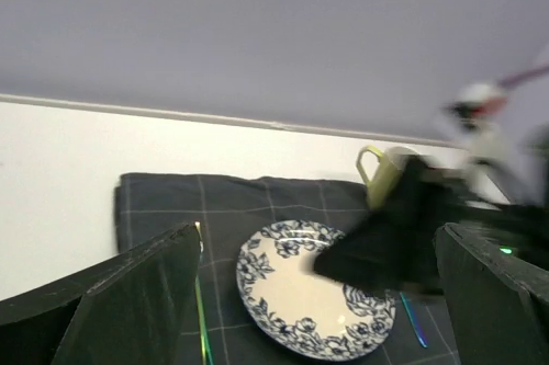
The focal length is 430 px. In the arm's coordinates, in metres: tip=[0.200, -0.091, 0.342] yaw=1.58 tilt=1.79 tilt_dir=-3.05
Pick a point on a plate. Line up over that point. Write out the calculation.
Plate: at (325, 320)
Going straight down, the gripper lands: below the image
Offset right in the image ≈ 0.118 m
Offset up in the image ≈ 0.210 m
Image right, in the arm's axes = (cos(yaw), sin(yaw)) = (cos(1.58), sin(1.58)) = (-0.009, 1.000)
Image up, in the arm's axes = (-sin(yaw), cos(yaw)) = (-1.000, -0.009)
Move = offset right × image right + offset up × image up = 0.118 × (-0.009, 1.000) + 0.210 × (-1.000, -0.009) = (-0.211, 0.116) m
Target = tip + move = (0.200, -0.091) + (-0.211, 0.116) = (-0.011, 0.025) m
Distance to move = √((-0.211)² + 0.116²) = 0.241 m
Lined up before moving (within 0.02 m)? 0.241 ≥ 0.02, so no
